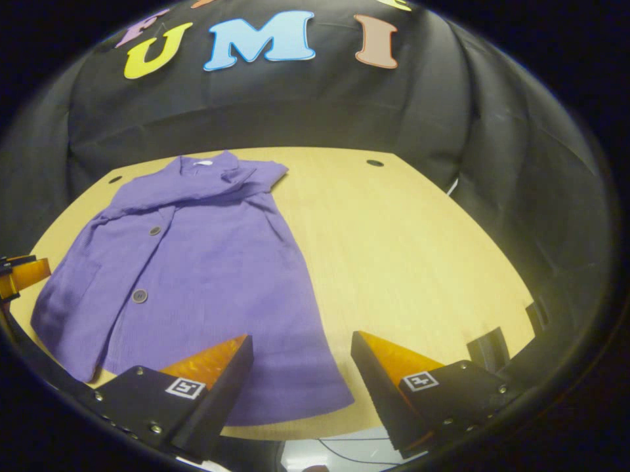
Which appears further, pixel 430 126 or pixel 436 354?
pixel 430 126

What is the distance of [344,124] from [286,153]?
22.8cm

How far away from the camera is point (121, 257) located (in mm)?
208

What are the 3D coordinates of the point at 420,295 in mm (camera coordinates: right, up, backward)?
(134, -84, -232)

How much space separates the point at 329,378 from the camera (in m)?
0.145

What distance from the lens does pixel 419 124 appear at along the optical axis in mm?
577

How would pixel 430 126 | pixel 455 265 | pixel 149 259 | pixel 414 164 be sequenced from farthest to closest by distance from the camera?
1. pixel 414 164
2. pixel 430 126
3. pixel 455 265
4. pixel 149 259

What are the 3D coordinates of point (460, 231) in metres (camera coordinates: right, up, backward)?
(0.290, 0.013, -0.346)

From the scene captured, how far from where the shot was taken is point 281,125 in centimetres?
56.8

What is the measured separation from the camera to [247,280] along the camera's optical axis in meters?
0.221

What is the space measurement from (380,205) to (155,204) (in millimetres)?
413

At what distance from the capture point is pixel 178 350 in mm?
143

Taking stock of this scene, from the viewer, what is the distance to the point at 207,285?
20.8 centimetres

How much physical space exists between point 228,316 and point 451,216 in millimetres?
452

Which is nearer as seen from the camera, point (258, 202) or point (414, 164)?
point (258, 202)

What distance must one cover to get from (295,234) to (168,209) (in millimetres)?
227

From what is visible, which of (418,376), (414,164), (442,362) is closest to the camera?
(418,376)

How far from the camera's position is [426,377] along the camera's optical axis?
65mm

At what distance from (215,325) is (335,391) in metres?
0.135

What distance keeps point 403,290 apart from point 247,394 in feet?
0.706

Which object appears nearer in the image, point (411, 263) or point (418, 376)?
point (418, 376)

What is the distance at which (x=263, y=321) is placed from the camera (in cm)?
18.4

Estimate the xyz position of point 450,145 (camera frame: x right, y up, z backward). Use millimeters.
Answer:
(515, 384, -596)
